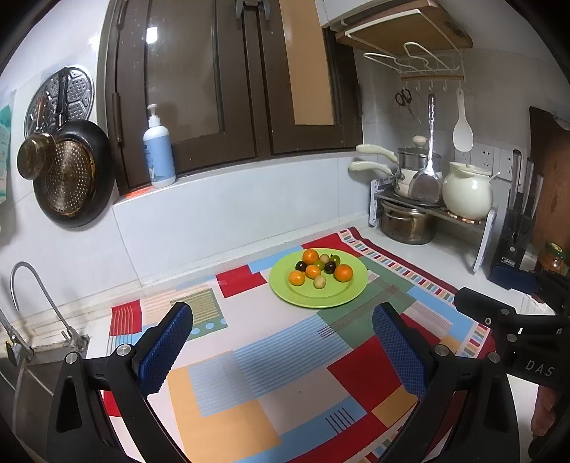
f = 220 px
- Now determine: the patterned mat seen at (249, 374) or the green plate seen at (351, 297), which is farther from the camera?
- the green plate
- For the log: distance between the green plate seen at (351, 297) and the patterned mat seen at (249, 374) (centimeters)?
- 23.0 cm
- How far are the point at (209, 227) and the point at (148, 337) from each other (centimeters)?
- 42.7 cm
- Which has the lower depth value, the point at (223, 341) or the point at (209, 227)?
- the point at (223, 341)
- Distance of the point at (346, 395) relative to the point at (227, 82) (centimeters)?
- 67.1 cm
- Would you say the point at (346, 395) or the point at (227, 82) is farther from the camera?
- the point at (227, 82)
